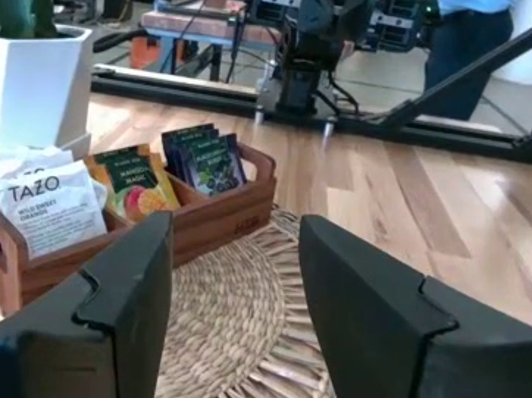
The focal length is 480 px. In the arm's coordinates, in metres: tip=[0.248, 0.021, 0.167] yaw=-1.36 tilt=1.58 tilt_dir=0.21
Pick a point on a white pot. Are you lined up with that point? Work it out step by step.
White pot: pixel (24, 72)
Going straight down, the gripper lands: below the picture
Offset right in the picture ≈ -0.185 m
Offset up in the picture ≈ 0.371 m
Picture right, in the arm's axes = (cos(yaw), sin(yaw)) = (cos(-1.36), sin(-1.36)) = (0.209, -0.978)
Picture up, in the arm's axes = (-sin(yaw), cos(yaw)) = (0.978, 0.209)
Move = offset right × picture right + offset up × picture up = -0.185 × (0.209, -0.978) + 0.371 × (0.978, 0.209) = (0.324, 0.258) m
Target = tip + move = (0.248, 0.021) + (0.324, 0.258) = (0.572, 0.279) m
Length of the move = √(0.324² + 0.258²) = 0.414 m
Lined up (within 0.02 m)? 0.414 ≥ 0.02, so no
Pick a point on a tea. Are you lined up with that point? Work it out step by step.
Tea: pixel (115, 185)
Going straight down, the gripper lands: below the picture
Offset right in the picture ≈ -0.071 m
Offset up in the picture ≈ 0.248 m
Picture right, in the arm's axes = (cos(yaw), sin(yaw)) = (cos(-1.36), sin(-1.36)) = (0.209, -0.978)
Picture up, in the arm's axes = (-sin(yaw), cos(yaw)) = (0.978, 0.209)
Move = offset right × picture right + offset up × picture up = -0.071 × (0.209, -0.978) + 0.248 × (0.978, 0.209) = (0.228, 0.121) m
Target = tip + move = (0.248, 0.021) + (0.228, 0.121) = (0.476, 0.142) m
Length of the move = √(0.228² + 0.121²) = 0.258 m
Lined up (within 0.02 m)? 0.258 ≥ 0.02, so no
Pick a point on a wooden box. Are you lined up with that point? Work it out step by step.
Wooden box: pixel (222, 223)
Going straight down, the gripper lands: below the picture
Offset right in the picture ≈ 0.018 m
Offset up in the picture ≈ 0.253 m
Picture right, in the arm's axes = (cos(yaw), sin(yaw)) = (cos(-1.36), sin(-1.36)) = (0.209, -0.978)
Picture up, in the arm's axes = (-sin(yaw), cos(yaw)) = (0.978, 0.209)
Move = offset right × picture right + offset up × picture up = 0.018 × (0.209, -0.978) + 0.253 × (0.978, 0.209) = (0.251, 0.035) m
Target = tip + move = (0.248, 0.021) + (0.251, 0.035) = (0.499, 0.056) m
Length of the move = √(0.251² + 0.035²) = 0.253 m
Lined up (within 0.02 m)? 0.253 ≥ 0.02, so no
